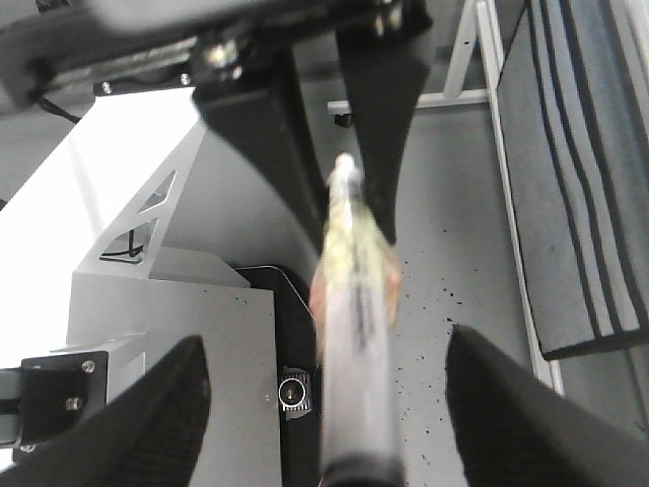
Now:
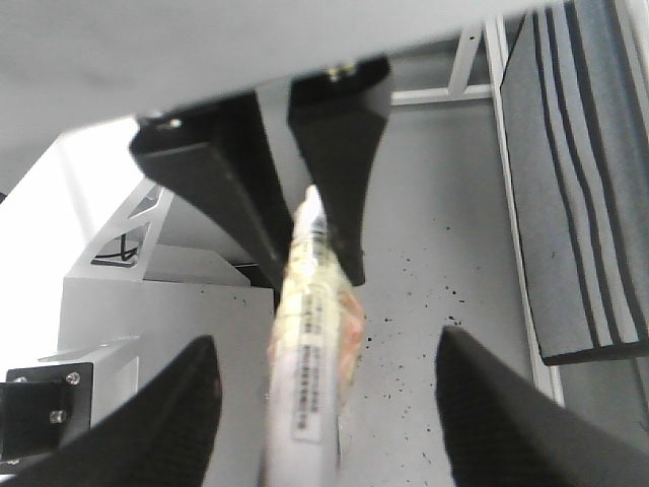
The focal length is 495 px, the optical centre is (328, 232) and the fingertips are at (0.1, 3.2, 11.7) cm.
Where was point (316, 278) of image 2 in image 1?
[357, 230]
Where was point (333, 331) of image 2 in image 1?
[377, 276]
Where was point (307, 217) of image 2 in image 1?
[343, 178]
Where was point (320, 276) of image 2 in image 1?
[361, 228]
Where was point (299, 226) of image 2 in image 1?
[336, 187]
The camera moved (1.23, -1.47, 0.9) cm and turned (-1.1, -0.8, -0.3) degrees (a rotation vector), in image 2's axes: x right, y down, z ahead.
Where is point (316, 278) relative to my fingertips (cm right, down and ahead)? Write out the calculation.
Match in image 1: (357, 230)
Lens distortion: small
Without the rotation = (357, 230) rotated by (1.1, 0.8, 0.3) degrees = (364, 221)
Parallax in y = 221 − 278 = -57 px
Pixels from centre = 221 − 232 = -11 px
Depth = (focal length × move down − pixels from centre × move ahead) / parallax = (495 × (-1.47) − (-11) × 0.9) / (-57) = (-727.65 − (-9.9)) / (-57) = -717.75 / (-57) = 12.6 cm
Right of the camera = (x − centre x) × depth / focal length = (316 − 328) × 12.6 / 495 = -0.3 cm
Down from the camera = (y − centre y) × depth / focal length = (278 − 232) × 12.6 / 495 = 1.2 cm
Offset = (right, down, depth) − fingertips = (-0.3, 1.2, 12.6) − (0.1, 3.2, 11.7) = (-0.4, -2.0, 0.9) cm
If I closed now, would that point be between the fingertips? no
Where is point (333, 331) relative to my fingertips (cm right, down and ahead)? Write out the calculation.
Match in image 1: (377, 276)
Lens distortion: small
Without the rotation = (377, 276) rotated by (1.1, 0.8, 0.3) degrees = (384, 267)
Parallax in y = 267 − 331 = -64 px
Pixels from centre = 267 − 232 = 35 px
Depth = (focal length × move down − pixels from centre × move ahead) / parallax = (495 × (-1.47) − 35 × 0.9) / (-64) = (-727.65 − 31.5) / (-64) = -759.15 / (-64) = 11.9 cm
Right of the camera = (x − centre x) × depth / focal length = (333 − 328) × 11.9 / 495 = 0.1 cm
Down from the camera = (y − centre y) × depth / focal length = (331 − 232) × 11.9 / 495 = 2.4 cm
Offset = (right, down, depth) − fingertips = (0.1, 2.4, 11.9) − (0.1, 3.2, 11.7) = (0.0, -0.8, 0.2) cm
If I closed now, would that point be between the fingertips? yes
